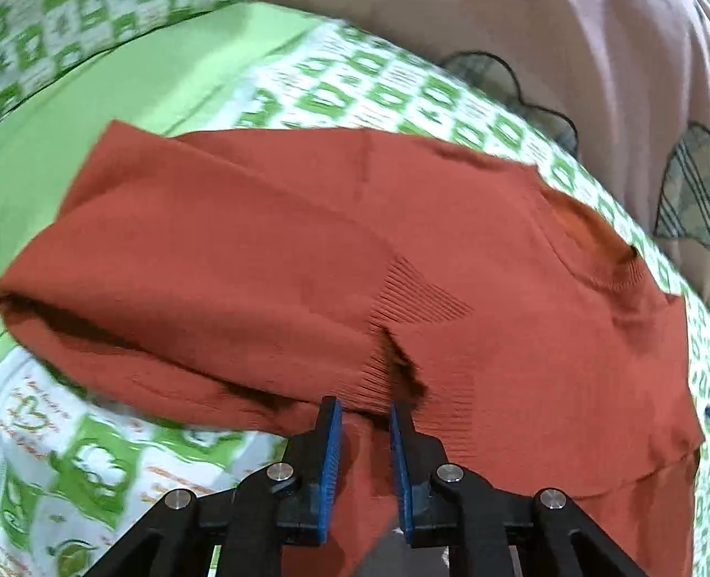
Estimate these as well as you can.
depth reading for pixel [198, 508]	0.06 metres
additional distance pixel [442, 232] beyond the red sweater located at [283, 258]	0.05 metres
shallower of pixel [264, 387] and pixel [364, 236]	pixel [264, 387]
